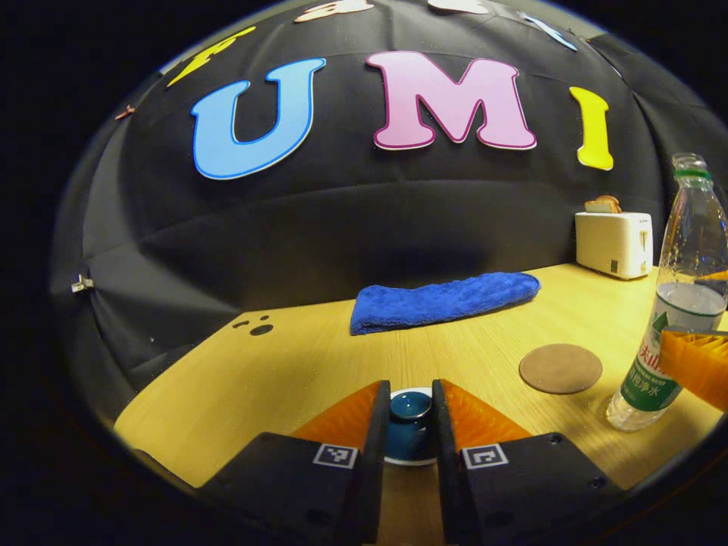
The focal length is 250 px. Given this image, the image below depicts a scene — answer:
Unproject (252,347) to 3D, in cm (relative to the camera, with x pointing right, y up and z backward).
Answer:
(-21.1, -15.1, -39.5)

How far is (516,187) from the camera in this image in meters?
0.405

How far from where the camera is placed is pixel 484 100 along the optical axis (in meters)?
0.330

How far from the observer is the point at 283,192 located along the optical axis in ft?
1.450

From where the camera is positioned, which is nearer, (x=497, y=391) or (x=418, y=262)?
(x=497, y=391)

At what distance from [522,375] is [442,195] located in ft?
1.253

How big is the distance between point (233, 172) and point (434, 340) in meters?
0.509

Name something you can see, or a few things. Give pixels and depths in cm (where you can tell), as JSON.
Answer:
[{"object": "round brown coaster", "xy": [560, 368], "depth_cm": 17.5}, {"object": "bottle", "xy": [671, 303]}, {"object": "white toaster", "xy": [614, 243]}, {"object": "folded blue cloth", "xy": [444, 301], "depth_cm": 42.1}, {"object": "blue teacup lid", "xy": [409, 407], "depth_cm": 11.5}]

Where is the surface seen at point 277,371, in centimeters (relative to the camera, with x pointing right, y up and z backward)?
(-12.8, -15.6, -30.5)

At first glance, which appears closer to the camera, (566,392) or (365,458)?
(365,458)

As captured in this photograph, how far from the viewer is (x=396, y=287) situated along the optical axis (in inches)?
20.43

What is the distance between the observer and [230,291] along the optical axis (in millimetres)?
552

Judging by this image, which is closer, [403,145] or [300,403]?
[300,403]

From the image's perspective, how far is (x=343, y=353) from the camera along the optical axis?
0.339m

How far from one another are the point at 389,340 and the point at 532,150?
0.523 m

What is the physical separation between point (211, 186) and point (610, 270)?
91.4cm

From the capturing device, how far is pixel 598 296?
0.293 m

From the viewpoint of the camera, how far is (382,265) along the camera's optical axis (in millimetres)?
501
